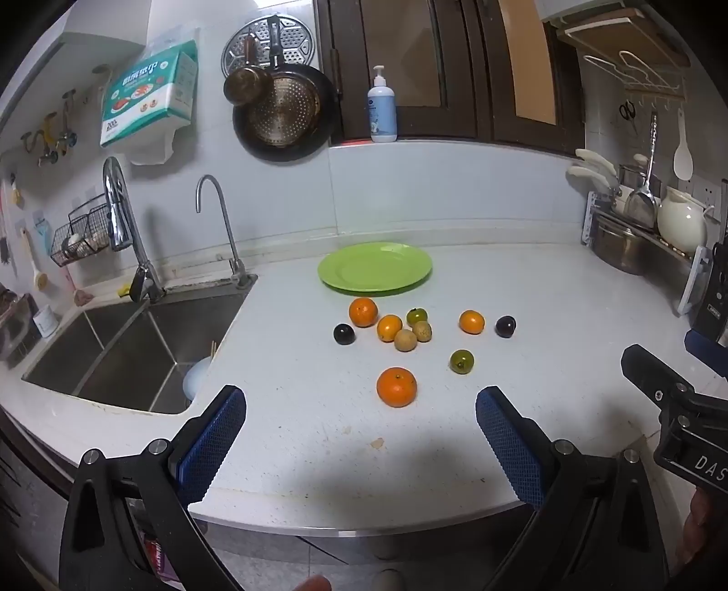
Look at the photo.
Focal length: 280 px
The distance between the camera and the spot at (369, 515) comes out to 18 centimeters.
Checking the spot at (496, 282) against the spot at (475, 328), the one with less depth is the spot at (475, 328).
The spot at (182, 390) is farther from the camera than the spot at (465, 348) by 24 centimeters.
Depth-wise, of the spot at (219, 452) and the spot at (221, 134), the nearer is the spot at (219, 452).
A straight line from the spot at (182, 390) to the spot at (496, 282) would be 76 centimeters long.
